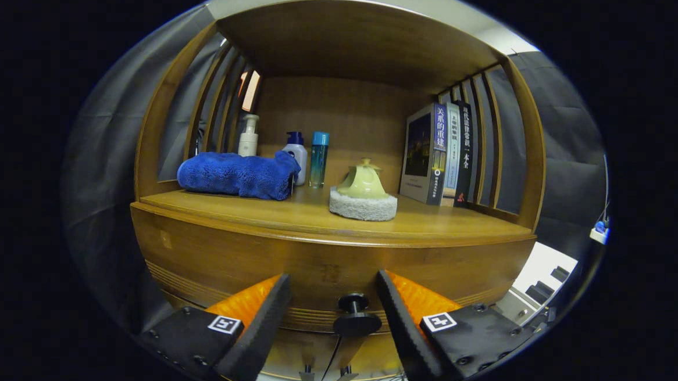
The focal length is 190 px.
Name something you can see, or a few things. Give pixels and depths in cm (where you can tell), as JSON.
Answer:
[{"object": "brown wooden drawer", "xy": [318, 269], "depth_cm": 14.3}, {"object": "white pump bottle", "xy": [249, 135], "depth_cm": 40.7}, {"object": "folded fuzzy blue towel", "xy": [238, 174], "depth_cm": 21.7}, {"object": "tall clear blue bottle", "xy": [318, 158]}]

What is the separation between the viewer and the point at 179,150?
2.356 ft

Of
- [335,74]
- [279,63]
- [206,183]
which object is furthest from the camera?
[335,74]

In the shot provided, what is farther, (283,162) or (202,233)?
(283,162)

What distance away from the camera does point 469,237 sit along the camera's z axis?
0.16 metres

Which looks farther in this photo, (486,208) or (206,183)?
(486,208)

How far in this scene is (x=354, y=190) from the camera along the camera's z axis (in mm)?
200

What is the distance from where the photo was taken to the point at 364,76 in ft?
1.51

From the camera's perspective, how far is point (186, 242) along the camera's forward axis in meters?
0.14

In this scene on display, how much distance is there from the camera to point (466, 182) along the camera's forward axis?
0.34 meters

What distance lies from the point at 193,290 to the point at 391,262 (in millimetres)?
220

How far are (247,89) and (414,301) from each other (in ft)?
1.86

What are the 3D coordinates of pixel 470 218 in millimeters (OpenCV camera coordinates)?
(208, 46, 246)

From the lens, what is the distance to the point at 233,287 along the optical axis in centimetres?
14.1

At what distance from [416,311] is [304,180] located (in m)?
0.42

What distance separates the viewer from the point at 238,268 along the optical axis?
5.54 inches

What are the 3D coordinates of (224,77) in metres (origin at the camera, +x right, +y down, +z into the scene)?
(-0.233, -0.276, 0.270)

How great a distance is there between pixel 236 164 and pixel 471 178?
1.417ft
